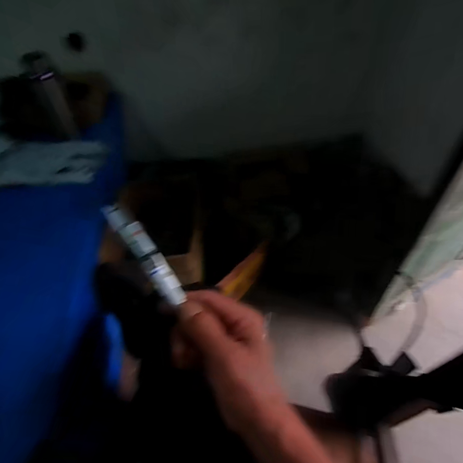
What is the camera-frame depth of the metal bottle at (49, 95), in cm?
87.5
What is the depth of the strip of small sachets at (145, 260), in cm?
27.8
